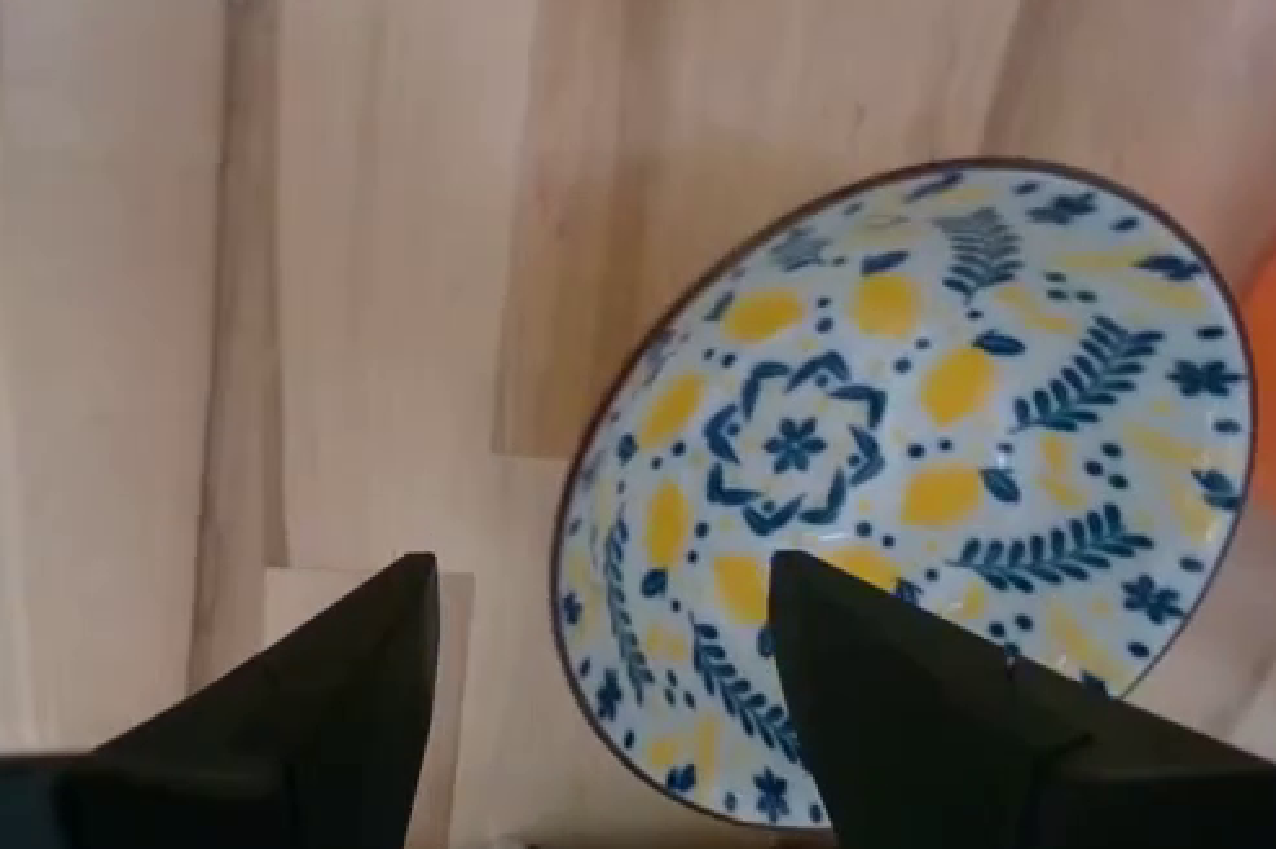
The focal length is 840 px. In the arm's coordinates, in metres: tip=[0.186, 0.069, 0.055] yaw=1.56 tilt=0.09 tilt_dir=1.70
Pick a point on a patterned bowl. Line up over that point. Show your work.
Patterned bowl: at (933, 399)
Going straight down, the gripper lands at: (552, 431)
Gap right in the image ≈ 0.078 m
Gap up in the image ≈ 0.007 m
Image right, in the arm's axes = (cos(yaw), sin(yaw)) = (cos(1.56), sin(1.56)) = (0.011, 1.000)
Image up, in the arm's axes = (-sin(yaw), cos(yaw)) = (-1.000, 0.011)
Move = gap right × image right + gap up × image up = 0.078 × (0.011, 1.000) + 0.007 × (-1.000, 0.011) = (-0.006, 0.078) m
Goal = tip + move = (0.186, 0.069) + (-0.006, 0.078) = (0.180, 0.147) m
Length of the move = √((-0.006)² + 0.078²) = 0.078 m
Lined up already (within 0.02 m)? 0.078 ≥ 0.02, so no
